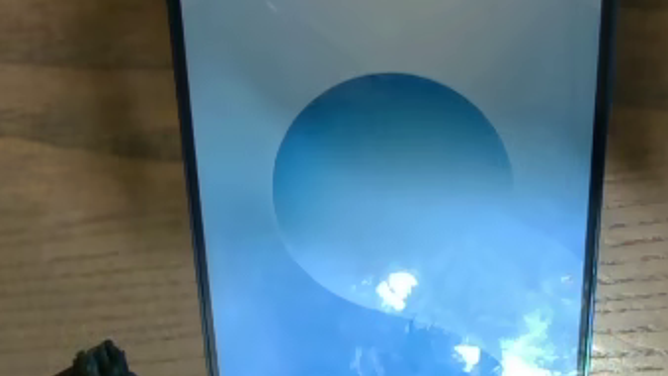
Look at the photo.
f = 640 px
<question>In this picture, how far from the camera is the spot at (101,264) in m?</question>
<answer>0.139</answer>
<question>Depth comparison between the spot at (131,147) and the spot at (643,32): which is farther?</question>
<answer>spot at (131,147)</answer>
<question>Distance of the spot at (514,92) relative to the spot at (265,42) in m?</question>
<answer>0.043</answer>
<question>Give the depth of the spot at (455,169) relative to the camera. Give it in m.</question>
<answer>0.112</answer>
